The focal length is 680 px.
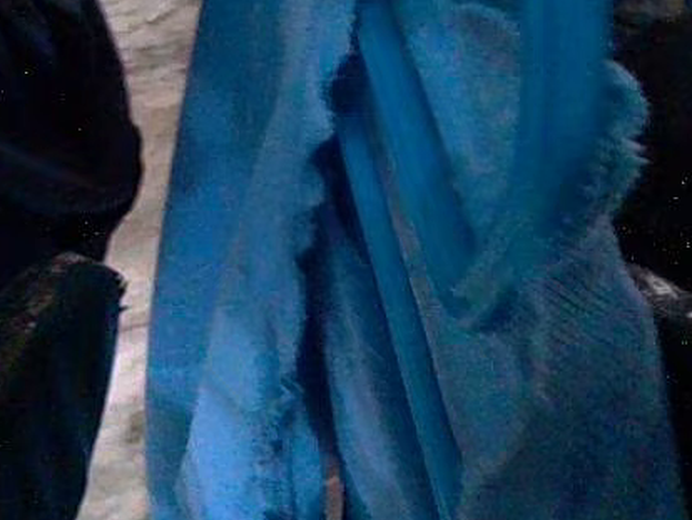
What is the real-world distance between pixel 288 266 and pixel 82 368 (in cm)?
3.7

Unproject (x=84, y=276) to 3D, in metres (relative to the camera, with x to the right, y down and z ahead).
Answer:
(-0.034, 0.002, 0.085)

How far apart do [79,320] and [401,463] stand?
48mm

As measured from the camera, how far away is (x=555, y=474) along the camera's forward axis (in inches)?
2.88

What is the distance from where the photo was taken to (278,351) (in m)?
0.115

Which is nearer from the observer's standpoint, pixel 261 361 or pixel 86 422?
pixel 86 422

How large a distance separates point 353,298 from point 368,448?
23 millimetres

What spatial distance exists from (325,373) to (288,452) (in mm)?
18

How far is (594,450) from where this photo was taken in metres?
0.073

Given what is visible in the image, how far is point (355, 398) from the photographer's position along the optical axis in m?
0.103

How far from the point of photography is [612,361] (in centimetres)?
7.2

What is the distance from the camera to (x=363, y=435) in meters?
0.103

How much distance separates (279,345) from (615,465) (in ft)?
0.187

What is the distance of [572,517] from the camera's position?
74 millimetres

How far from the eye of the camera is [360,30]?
8.4cm

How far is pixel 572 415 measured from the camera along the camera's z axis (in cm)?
7.2

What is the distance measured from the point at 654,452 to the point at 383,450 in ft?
0.123

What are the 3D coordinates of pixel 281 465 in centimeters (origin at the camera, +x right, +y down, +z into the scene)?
(-1.1, 3.7, 12.0)

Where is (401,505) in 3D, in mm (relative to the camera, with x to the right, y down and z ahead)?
(8, 35, 97)
